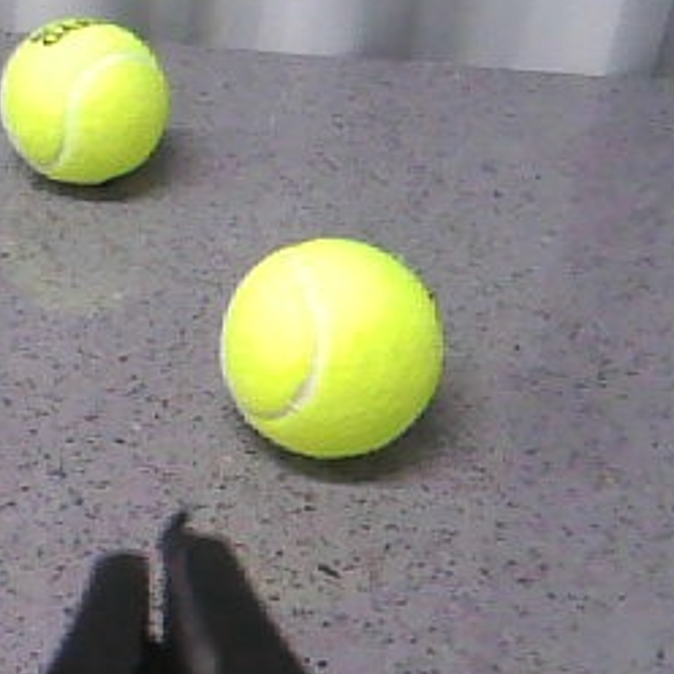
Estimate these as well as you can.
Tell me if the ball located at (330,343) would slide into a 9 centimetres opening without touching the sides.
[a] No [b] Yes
[b]
